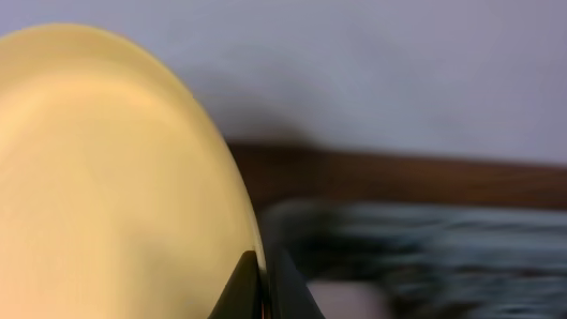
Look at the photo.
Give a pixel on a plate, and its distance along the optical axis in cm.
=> column 80, row 187, 13 cm
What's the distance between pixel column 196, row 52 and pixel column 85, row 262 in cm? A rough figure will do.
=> 27
